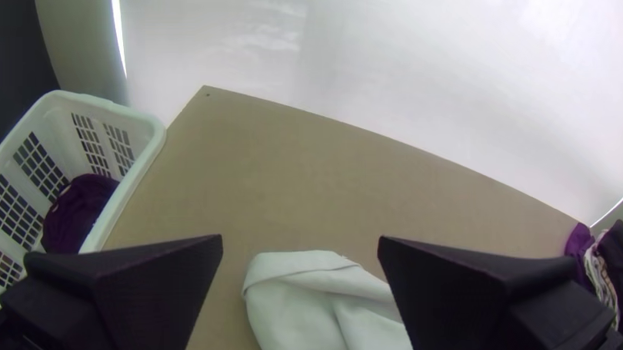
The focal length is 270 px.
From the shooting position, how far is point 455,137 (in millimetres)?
558

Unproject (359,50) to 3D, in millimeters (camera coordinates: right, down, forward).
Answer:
(95, -243, 471)

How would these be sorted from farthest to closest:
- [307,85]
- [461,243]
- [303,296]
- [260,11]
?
[307,85], [260,11], [461,243], [303,296]

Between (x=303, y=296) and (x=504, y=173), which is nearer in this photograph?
(x=303, y=296)

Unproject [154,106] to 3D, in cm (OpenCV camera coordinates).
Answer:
(-47.9, -21.2, 69.1)

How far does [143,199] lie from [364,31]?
1.519ft

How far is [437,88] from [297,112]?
29.7cm

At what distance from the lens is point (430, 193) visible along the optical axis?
406 millimetres

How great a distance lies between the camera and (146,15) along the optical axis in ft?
1.53

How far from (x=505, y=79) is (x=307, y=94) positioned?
0.45 metres

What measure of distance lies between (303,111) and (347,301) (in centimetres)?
31.9

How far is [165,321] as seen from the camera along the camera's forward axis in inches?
2.37

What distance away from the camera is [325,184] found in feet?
1.22

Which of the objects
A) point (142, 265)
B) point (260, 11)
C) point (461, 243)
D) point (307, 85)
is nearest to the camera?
point (142, 265)

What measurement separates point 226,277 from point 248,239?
53mm

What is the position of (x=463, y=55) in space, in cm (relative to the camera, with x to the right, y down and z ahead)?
(29.7, -23.1, 41.6)

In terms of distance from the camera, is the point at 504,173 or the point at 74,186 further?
the point at 504,173

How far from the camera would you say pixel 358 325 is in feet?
0.85

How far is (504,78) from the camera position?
0.42m

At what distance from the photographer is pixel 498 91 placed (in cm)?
44.3

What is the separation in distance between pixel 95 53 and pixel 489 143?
1179 millimetres

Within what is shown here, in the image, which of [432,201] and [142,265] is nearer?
[142,265]

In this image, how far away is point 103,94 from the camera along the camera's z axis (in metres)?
0.71
